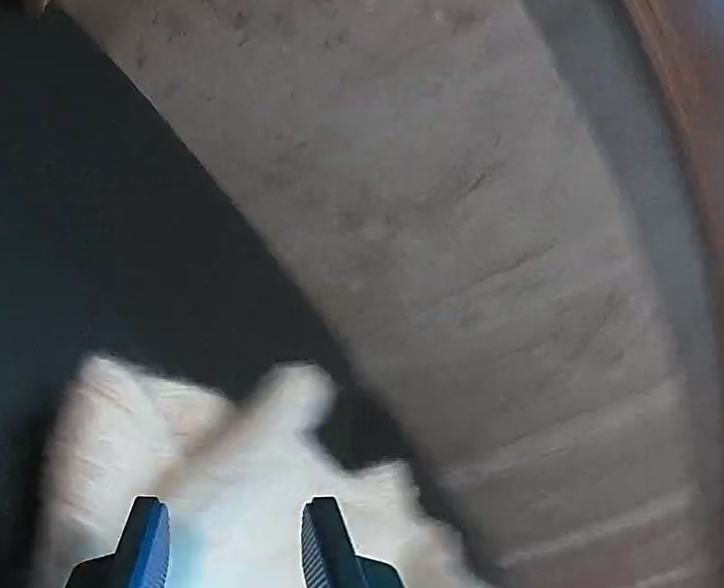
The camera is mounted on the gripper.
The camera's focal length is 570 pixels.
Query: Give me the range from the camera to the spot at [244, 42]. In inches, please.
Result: Roughly 14.3 inches
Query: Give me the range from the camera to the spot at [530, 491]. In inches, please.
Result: Roughly 22.1 inches
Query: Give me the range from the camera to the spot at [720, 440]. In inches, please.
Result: Roughly 20.6 inches
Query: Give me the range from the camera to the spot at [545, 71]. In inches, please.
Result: Roughly 14.8 inches
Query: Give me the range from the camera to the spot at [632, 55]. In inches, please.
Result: Roughly 14.3 inches
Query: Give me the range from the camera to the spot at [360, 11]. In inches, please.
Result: Roughly 14.2 inches
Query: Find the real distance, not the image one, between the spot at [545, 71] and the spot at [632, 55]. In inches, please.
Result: Roughly 2.9 inches
